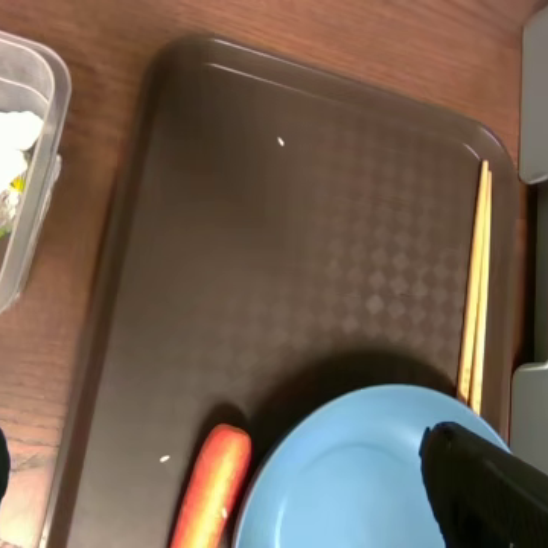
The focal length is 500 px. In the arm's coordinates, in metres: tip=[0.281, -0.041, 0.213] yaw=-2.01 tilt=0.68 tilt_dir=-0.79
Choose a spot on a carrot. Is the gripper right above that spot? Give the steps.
Carrot: at (219, 465)
Going straight down, the gripper lands at: (121, 391)
Offset right in the image ≈ 0.056 m
Offset up in the image ≈ -0.041 m
Image right, in the arm's axes = (cos(yaw), sin(yaw)) = (cos(-2.01), sin(-2.01)) = (-0.425, -0.905)
Image up, in the arm's axes = (-sin(yaw), cos(yaw)) = (0.905, -0.425)
Move = offset right × image right + offset up × image up = 0.056 × (-0.425, -0.905) + (-0.041) × (0.905, -0.425) = (-0.061, -0.033) m
Goal = tip + move = (0.281, -0.041) + (-0.061, -0.033) = (0.220, -0.074) m
Distance to move = √((-0.061)² + (-0.033)²) = 0.069 m
Lined up (within 0.02 m)? 0.069 ≥ 0.02, so no
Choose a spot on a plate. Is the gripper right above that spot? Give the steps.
Plate: at (338, 495)
Going straight down, the gripper lands at: (121, 391)
Offset right in the image ≈ 0.142 m
Offset up in the image ≈ -0.068 m
Image right, in the arm's axes = (cos(yaw), sin(yaw)) = (cos(-2.01), sin(-2.01)) = (-0.425, -0.905)
Image up, in the arm's axes = (-sin(yaw), cos(yaw)) = (0.905, -0.425)
Move = offset right × image right + offset up × image up = 0.142 × (-0.425, -0.905) + (-0.068) × (0.905, -0.425) = (-0.122, -0.100) m
Goal = tip + move = (0.281, -0.041) + (-0.122, -0.100) = (0.159, -0.141) m
Distance to move = √((-0.122)² + (-0.100)²) = 0.158 m
Lined up (within 0.02 m)? 0.158 ≥ 0.02, so no
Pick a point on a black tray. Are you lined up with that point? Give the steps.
Black tray: at (280, 297)
Going straight down, the gripper lands at: (121, 391)
Offset right in the image ≈ 0.104 m
Offset up in the image ≈ 0.062 m
Image right, in the arm's axes = (cos(yaw), sin(yaw)) = (cos(-2.01), sin(-2.01)) = (-0.425, -0.905)
Image up, in the arm's axes = (-sin(yaw), cos(yaw)) = (0.905, -0.425)
Move = offset right × image right + offset up × image up = 0.104 × (-0.425, -0.905) + 0.062 × (0.905, -0.425) = (0.012, -0.120) m
Goal = tip + move = (0.281, -0.041) + (0.012, -0.120) = (0.293, -0.161) m
Distance to move = √(0.012² + (-0.120)²) = 0.121 m
Lined up (within 0.02 m)? 0.121 ≥ 0.02, so no
